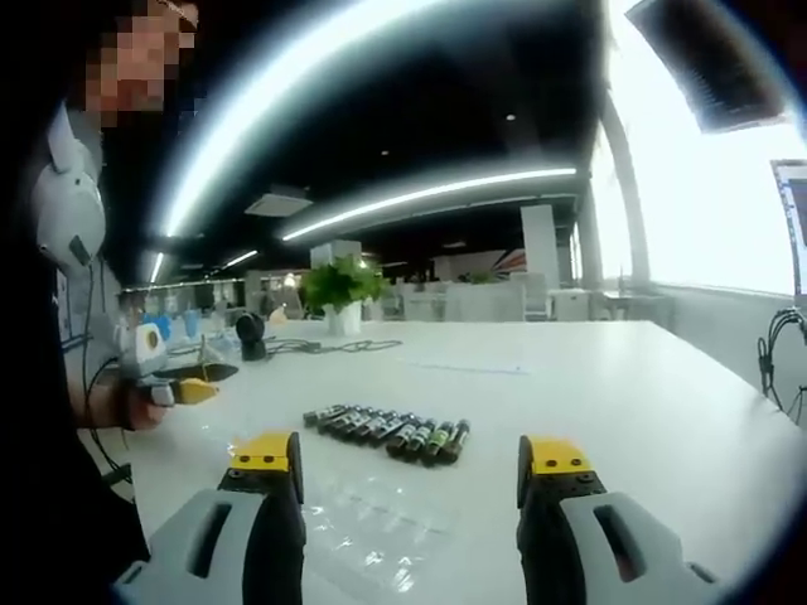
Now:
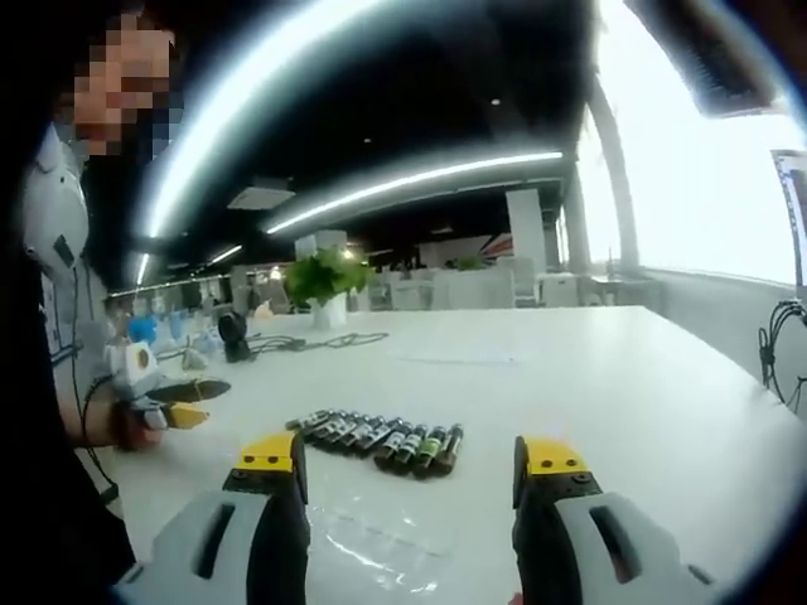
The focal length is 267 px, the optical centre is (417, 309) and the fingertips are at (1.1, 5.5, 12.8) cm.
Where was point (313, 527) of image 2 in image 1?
[324, 505]
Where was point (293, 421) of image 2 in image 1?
[310, 413]
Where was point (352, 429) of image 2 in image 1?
[366, 421]
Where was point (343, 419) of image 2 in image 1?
[358, 412]
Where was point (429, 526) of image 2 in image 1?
[433, 506]
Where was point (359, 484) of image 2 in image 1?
[371, 469]
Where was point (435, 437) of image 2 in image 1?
[443, 430]
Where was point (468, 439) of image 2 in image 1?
[474, 434]
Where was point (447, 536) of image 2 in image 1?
[450, 516]
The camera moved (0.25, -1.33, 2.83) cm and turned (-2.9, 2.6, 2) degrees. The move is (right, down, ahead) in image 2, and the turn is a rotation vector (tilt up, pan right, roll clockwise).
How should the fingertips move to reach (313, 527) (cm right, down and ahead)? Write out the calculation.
Match in image 1: (324, 505)
Lens distortion: too large to triangulate
Estimated depth ≈ 14.4 cm
Right of the camera ≈ -8.1 cm
Down from the camera ≈ 17.0 cm
Offset = (right, down, depth) - fingertips = (-8.1, 17.0, 14.4) - (1.1, 5.5, 12.8) = (-9.2, 11.5, 1.6) cm
Would the fingertips close on that exact spot? no
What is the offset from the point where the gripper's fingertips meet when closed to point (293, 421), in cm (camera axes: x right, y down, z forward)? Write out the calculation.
Match in image 1: (310, 413)
Lens distortion: too large to triangulate
Estimated depth ≈ 28.7 cm
Right of the camera ≈ -15.5 cm
Down from the camera ≈ 14.0 cm
Offset = (right, down, depth) - fingertips = (-15.5, 14.0, 28.7) - (1.1, 5.5, 12.8) = (-16.6, 8.5, 15.9) cm
Would the fingertips close on that exact spot? no
